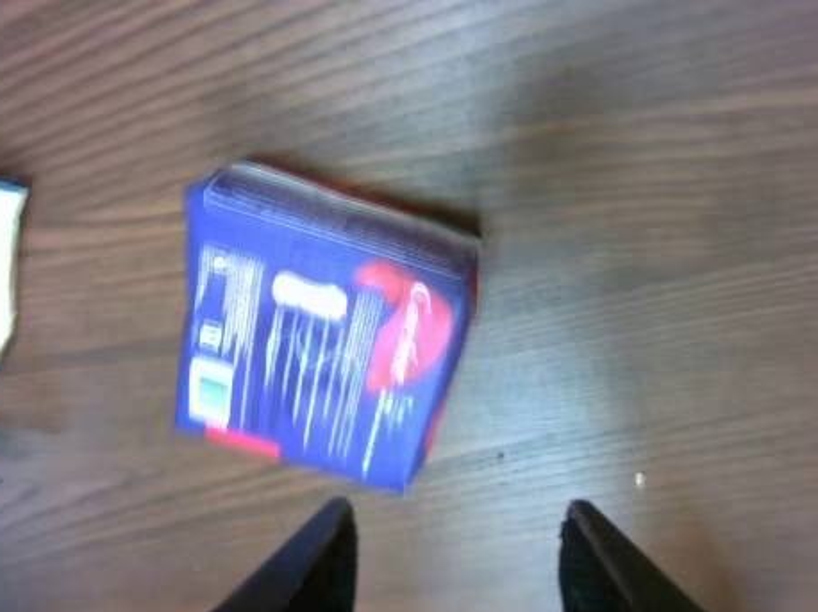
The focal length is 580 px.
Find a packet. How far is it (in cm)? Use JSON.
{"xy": [331, 282], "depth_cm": 22.2}
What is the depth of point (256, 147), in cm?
26.6
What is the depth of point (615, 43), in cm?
23.1
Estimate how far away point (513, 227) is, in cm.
26.9
